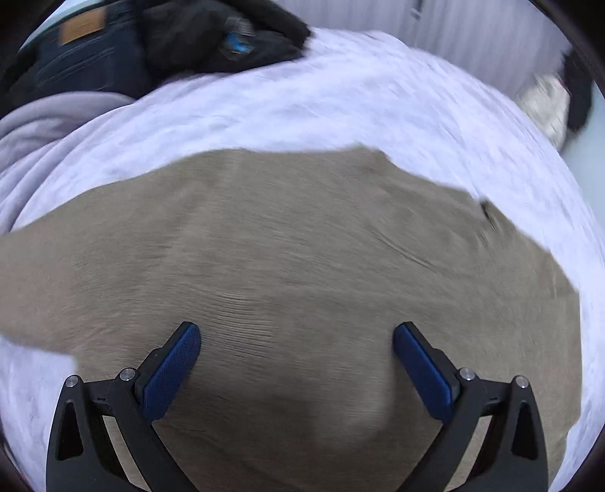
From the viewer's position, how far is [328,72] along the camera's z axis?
1.001 ft

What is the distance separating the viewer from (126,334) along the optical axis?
9.6cm

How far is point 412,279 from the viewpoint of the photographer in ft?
0.405

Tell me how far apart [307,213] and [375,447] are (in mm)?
136

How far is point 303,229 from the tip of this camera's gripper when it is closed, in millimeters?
53

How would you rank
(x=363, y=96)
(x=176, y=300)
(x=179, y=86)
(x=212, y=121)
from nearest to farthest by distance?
1. (x=176, y=300)
2. (x=212, y=121)
3. (x=363, y=96)
4. (x=179, y=86)

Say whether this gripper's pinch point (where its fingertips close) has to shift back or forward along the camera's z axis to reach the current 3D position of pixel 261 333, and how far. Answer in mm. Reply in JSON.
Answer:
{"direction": "back", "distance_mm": 24}

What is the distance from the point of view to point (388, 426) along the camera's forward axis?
8.6 centimetres

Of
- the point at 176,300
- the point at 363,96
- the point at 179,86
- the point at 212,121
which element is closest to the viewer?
the point at 176,300

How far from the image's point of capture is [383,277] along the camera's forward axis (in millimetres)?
123

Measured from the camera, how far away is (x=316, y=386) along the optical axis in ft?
0.315

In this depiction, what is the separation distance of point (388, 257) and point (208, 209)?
0.113 metres

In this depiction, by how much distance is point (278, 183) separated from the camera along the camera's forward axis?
147mm

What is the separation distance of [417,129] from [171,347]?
11.52 inches

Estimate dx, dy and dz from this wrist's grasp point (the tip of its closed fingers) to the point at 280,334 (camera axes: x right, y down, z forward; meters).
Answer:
(-0.009, 0.000, -0.023)

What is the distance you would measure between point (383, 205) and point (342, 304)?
7.5cm

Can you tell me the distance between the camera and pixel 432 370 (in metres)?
0.068

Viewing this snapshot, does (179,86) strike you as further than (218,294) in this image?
Yes

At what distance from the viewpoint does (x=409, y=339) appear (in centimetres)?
9.1

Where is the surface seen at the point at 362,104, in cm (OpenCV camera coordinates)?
(7.9, -18.2, 22.4)

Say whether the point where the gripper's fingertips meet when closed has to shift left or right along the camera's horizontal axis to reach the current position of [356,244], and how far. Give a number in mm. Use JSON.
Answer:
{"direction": "right", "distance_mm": 33}

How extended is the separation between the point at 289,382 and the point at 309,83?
35.1 centimetres

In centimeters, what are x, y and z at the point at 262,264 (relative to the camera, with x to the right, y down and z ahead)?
(-1.7, 0.3, 12.1)

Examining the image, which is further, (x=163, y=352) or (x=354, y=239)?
(x=354, y=239)

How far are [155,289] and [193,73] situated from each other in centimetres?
43.3

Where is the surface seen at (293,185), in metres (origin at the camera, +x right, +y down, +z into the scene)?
(-0.002, -0.047, 0.146)

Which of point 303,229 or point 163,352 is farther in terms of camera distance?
point 303,229
